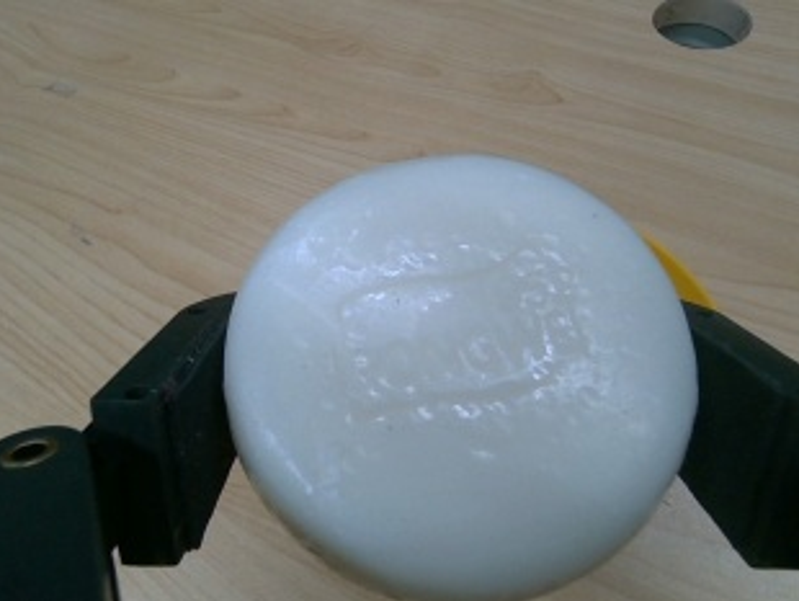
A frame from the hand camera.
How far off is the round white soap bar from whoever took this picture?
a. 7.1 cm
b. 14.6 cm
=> a
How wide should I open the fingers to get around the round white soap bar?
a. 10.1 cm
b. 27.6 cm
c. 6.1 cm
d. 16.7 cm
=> c
